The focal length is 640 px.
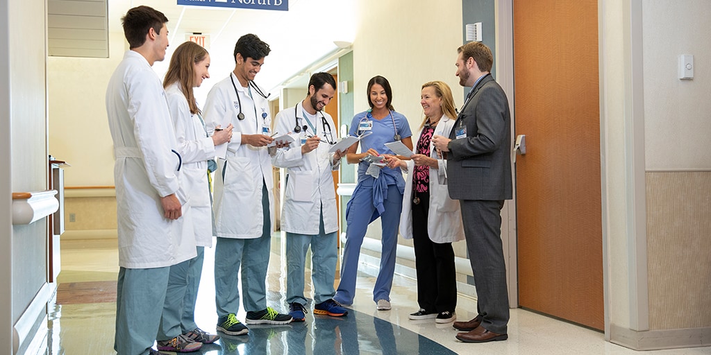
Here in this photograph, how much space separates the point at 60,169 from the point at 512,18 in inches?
152

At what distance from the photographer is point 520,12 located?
171 inches

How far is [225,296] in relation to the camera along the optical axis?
369 cm

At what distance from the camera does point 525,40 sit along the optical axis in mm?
4301

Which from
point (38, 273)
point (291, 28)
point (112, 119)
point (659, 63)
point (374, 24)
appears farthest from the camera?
point (291, 28)

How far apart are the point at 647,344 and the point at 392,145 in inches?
68.8

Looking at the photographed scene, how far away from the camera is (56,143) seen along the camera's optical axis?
10.5 m

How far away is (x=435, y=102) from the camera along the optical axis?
412 centimetres

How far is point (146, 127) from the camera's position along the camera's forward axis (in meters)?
2.47

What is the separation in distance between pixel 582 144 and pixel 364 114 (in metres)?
1.52

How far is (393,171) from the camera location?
172 inches

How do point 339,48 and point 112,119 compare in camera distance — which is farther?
point 339,48

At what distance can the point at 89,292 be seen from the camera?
5.39 metres

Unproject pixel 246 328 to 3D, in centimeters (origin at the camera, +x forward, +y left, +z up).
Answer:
(361, 61, -86)

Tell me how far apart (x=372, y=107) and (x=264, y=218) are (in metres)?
1.19

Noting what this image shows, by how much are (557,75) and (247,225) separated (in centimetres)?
209

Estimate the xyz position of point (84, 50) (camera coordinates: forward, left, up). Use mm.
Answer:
(9688, 4100, 1927)

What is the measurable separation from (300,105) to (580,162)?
5.83ft

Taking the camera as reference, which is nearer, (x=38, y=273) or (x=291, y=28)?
(x=38, y=273)

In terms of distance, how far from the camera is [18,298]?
3.02m

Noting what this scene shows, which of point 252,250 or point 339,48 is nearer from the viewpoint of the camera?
point 252,250

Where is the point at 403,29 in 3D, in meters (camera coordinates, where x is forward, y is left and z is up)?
(6.32, -0.48, 1.46)

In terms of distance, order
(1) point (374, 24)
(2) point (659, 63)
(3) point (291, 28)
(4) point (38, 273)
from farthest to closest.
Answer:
1. (3) point (291, 28)
2. (1) point (374, 24)
3. (4) point (38, 273)
4. (2) point (659, 63)
